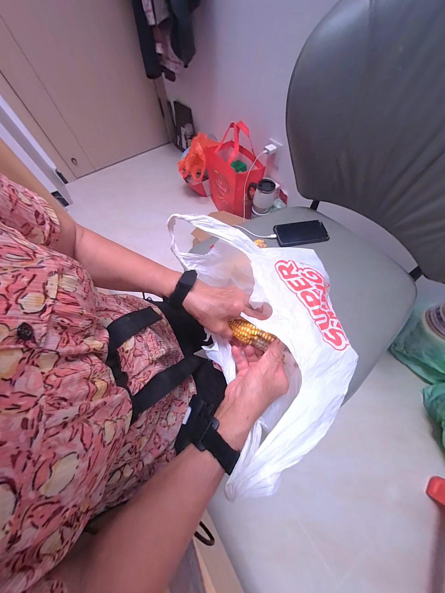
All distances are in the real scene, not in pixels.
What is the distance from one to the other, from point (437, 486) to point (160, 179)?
6.731 ft

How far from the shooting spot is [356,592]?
1.664 ft

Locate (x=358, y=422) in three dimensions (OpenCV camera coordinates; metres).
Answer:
(0.480, 0.445, 0.694)

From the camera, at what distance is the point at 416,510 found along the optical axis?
569mm

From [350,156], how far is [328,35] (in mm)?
209

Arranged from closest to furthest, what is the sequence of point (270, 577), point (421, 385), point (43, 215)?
point (43, 215), point (270, 577), point (421, 385)

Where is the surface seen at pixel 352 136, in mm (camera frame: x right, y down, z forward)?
(287, -352, 431)

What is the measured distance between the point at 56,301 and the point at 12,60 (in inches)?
68.94

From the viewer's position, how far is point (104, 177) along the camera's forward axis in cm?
153.8

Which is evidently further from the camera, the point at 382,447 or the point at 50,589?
the point at 382,447

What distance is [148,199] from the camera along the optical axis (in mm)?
1471

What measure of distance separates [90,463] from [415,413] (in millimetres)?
998

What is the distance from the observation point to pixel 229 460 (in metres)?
0.214

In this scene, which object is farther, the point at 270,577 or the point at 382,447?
the point at 382,447

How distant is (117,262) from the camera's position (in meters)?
0.276

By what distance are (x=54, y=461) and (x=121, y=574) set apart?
0.422ft

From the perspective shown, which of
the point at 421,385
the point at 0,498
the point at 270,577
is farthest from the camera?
the point at 421,385

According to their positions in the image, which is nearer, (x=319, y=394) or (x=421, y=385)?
(x=319, y=394)

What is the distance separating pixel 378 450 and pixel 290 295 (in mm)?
762

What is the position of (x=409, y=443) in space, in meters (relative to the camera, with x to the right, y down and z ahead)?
(0.626, 0.492, 0.655)

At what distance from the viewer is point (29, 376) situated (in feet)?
0.452

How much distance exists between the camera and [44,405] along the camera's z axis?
0.133 metres

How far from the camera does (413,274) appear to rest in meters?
0.472
